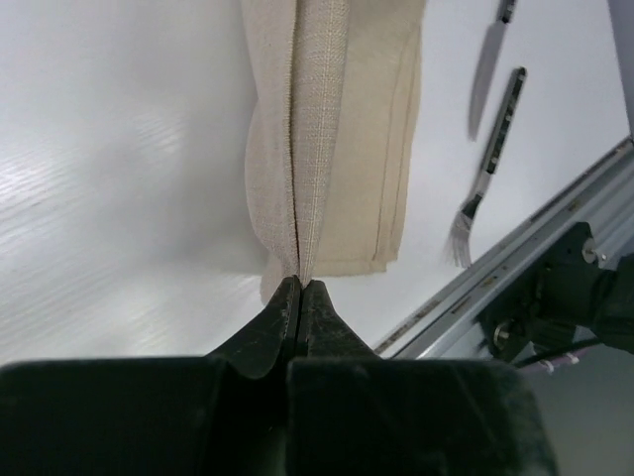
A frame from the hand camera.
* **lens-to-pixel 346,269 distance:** 30.8cm
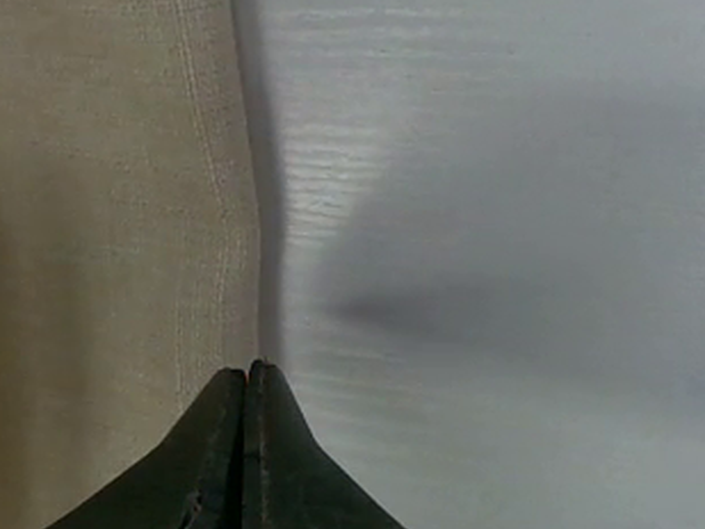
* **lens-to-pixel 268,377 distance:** 13.6cm
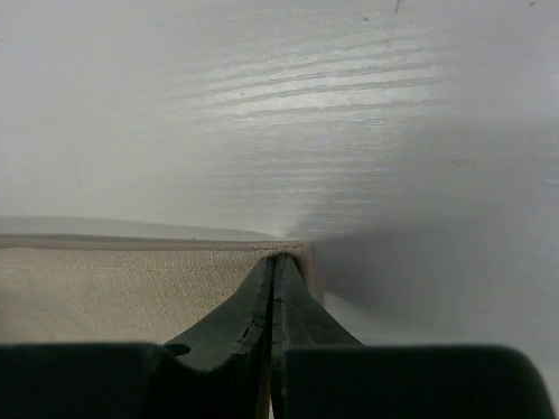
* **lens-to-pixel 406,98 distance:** 11.8cm
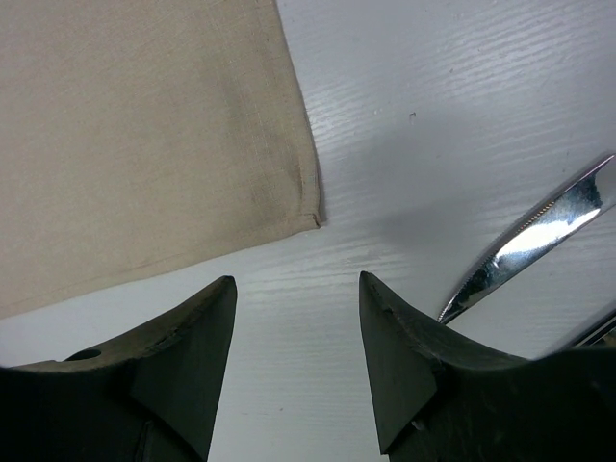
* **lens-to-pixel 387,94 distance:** 18.1cm
